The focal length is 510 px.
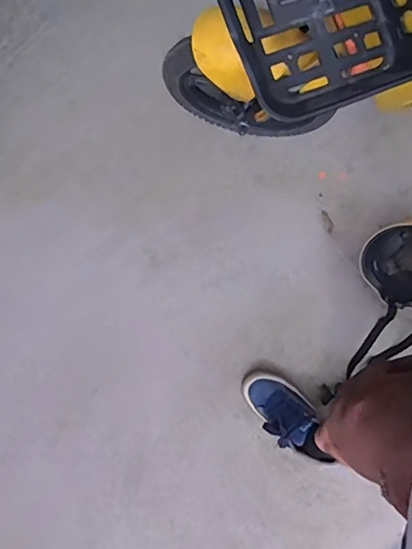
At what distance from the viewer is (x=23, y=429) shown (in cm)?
127.2

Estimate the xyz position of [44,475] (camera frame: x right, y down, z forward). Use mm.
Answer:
(-362, 454, 1238)

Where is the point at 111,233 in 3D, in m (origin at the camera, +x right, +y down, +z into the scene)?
(-0.237, -0.109, 1.318)

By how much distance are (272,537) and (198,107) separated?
0.98 meters

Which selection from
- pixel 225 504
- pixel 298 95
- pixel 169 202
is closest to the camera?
pixel 298 95

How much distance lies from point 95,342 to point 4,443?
1.017 feet

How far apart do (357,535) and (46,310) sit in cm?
88.2

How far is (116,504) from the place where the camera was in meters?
1.19

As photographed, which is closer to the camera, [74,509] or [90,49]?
[74,509]

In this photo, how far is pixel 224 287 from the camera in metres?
1.26

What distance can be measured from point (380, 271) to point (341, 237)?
139 mm

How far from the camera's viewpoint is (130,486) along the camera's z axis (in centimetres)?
118.7

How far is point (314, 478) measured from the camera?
1175 mm

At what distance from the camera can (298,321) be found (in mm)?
1229

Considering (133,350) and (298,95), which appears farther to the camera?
(133,350)

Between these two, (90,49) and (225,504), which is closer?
(225,504)

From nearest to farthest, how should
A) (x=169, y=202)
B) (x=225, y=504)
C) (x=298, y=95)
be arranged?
1. (x=298, y=95)
2. (x=225, y=504)
3. (x=169, y=202)

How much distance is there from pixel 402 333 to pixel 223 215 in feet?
1.69

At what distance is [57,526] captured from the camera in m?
1.21

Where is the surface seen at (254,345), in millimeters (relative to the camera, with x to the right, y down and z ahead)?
(121, 169, 1244)

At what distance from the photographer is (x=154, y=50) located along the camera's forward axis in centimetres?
136.6

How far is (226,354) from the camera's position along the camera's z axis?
1.25 metres

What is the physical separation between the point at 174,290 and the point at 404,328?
0.56 metres
